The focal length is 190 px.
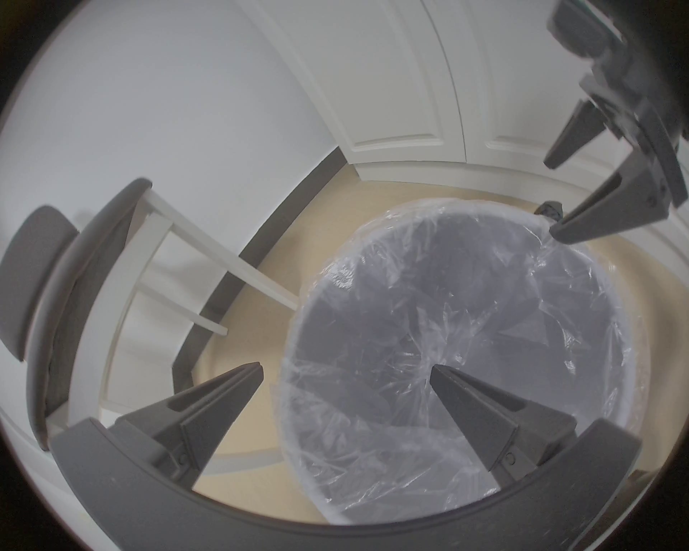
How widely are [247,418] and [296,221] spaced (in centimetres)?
71.2

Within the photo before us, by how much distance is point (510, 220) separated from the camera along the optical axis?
3.82 inches

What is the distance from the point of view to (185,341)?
56.9 centimetres

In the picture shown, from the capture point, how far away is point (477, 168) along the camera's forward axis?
34.2cm

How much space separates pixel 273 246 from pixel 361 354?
0.672m

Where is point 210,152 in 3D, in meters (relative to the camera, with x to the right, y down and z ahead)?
(-0.434, -0.403, 0.449)

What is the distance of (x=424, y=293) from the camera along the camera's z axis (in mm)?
174

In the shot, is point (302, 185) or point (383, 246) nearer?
point (383, 246)

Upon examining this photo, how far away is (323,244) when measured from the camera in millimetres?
579

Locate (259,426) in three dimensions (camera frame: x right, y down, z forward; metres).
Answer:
(-0.208, 0.371, 0.355)

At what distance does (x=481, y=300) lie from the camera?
15.5cm

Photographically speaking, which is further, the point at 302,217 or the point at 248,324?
the point at 302,217

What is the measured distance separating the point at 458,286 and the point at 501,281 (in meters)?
0.041

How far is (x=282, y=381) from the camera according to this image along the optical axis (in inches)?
4.57

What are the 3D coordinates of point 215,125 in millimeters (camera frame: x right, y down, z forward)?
(-419, -489, 419)

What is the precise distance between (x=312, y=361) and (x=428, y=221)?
139 millimetres

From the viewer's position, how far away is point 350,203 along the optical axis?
0.629 meters

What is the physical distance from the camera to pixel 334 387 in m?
0.130

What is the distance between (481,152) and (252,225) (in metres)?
0.740

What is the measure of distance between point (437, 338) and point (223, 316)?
767 millimetres

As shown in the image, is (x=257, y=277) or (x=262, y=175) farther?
(x=262, y=175)

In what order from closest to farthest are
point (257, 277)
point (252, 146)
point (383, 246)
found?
point (383, 246) → point (257, 277) → point (252, 146)

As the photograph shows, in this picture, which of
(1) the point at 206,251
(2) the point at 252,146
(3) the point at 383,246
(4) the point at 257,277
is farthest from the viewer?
(2) the point at 252,146
